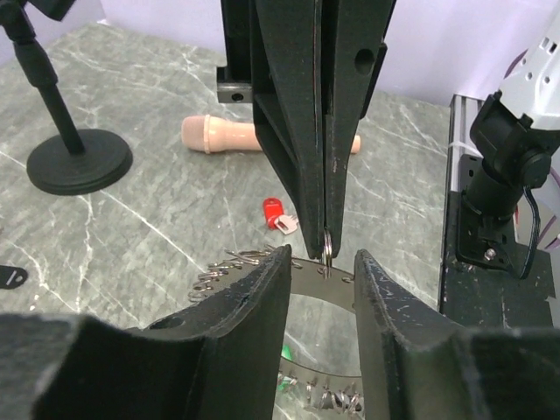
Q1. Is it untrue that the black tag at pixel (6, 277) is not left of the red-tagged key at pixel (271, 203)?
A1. yes

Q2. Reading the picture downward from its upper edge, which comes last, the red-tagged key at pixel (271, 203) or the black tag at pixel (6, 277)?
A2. the black tag

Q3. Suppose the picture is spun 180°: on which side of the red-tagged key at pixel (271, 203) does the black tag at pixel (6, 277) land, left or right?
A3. right

